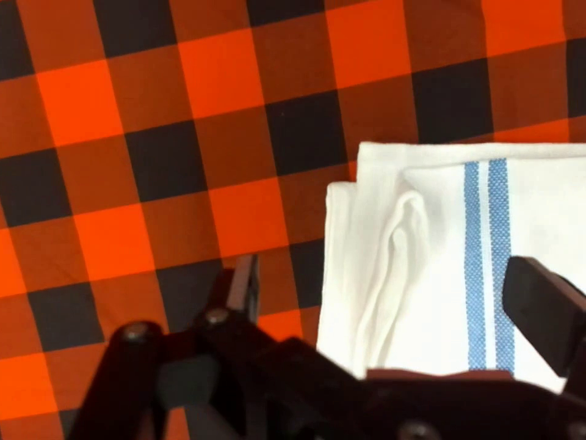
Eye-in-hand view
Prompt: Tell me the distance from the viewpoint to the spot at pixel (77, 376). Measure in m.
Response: Looks like 0.284 m.

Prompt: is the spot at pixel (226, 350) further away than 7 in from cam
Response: Nope.

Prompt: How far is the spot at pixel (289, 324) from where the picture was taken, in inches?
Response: Roughly 10.7 in from the viewpoint.

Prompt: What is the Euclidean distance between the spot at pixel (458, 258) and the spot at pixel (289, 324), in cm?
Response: Approximately 10.5 cm.

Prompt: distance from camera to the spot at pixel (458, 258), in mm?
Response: I'd say 243 mm.

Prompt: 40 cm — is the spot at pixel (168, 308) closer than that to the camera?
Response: Yep.

